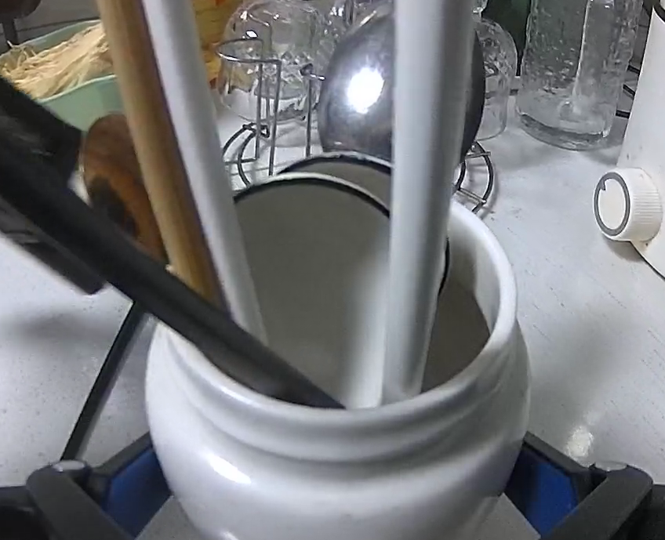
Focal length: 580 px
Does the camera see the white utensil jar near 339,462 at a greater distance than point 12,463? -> No
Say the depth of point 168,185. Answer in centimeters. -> 7.0 centimeters
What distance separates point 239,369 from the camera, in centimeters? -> 7.9 centimeters
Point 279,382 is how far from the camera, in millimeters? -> 80 millimeters
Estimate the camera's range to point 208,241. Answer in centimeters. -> 7.4 centimeters
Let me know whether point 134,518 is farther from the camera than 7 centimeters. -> Yes
